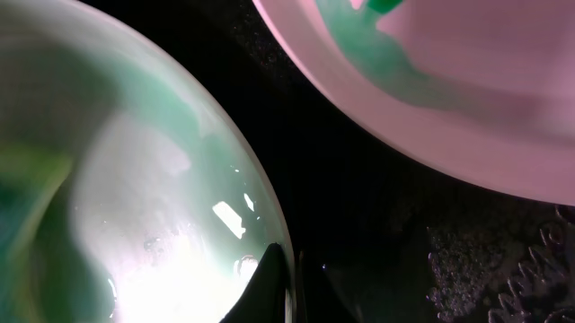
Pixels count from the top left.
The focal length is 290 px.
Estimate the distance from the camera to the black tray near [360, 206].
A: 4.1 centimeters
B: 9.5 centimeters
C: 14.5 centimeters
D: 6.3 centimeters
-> B: 9.5 centimeters
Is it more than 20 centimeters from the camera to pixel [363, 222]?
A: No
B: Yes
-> A: No
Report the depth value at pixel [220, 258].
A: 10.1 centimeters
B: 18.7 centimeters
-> A: 10.1 centimeters
